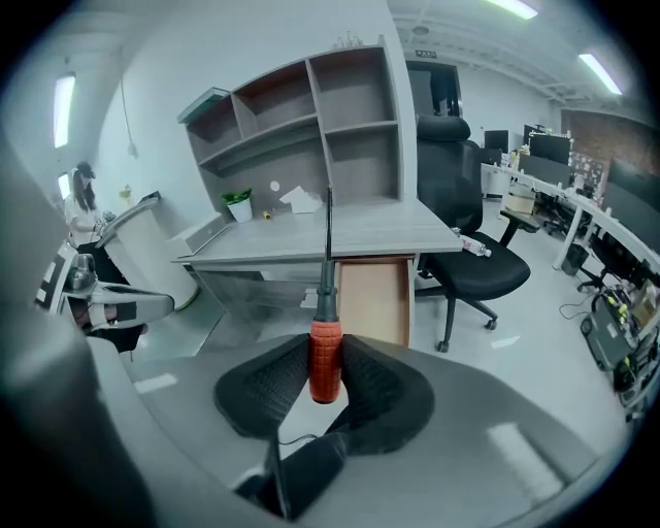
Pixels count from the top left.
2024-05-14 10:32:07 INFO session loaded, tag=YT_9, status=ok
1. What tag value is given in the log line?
YT_9
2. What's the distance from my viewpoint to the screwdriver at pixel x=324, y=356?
10.4cm
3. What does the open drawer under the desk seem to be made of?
It seems to be made of wood or a wood-like board.
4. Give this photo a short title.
Gripper at work in an office
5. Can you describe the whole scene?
A gripper holds a tool with a long thin shaft in front of a grey desk with shelves and an open drawer. A black office chair stands beside the desk, with more desks and monitors further back on the right. A person with dark hair stands on the left near a white, rounded piece of furniture.
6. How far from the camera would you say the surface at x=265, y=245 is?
43.2cm
